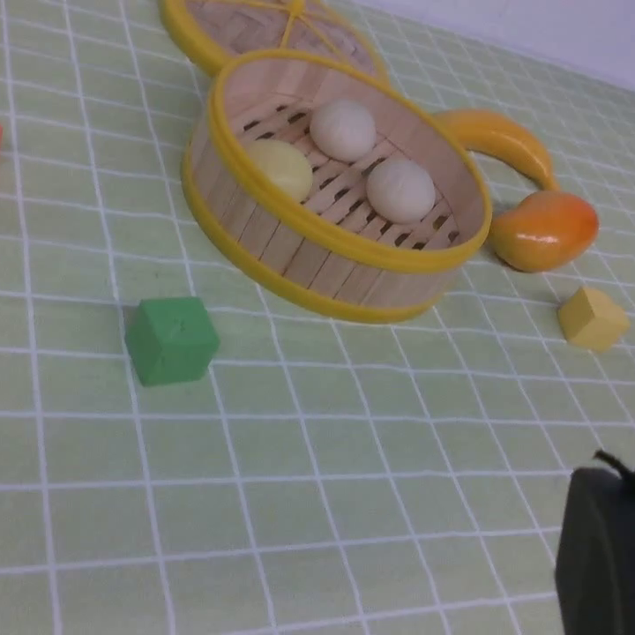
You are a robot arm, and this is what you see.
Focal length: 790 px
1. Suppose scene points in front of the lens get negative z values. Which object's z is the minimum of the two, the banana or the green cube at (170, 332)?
the banana
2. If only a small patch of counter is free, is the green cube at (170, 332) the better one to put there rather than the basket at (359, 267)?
yes
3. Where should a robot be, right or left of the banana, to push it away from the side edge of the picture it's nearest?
right
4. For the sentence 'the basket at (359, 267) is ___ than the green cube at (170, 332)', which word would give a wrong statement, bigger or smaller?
smaller
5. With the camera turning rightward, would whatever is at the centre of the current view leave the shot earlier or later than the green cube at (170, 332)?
later
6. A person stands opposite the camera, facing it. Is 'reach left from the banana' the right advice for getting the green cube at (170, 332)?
no
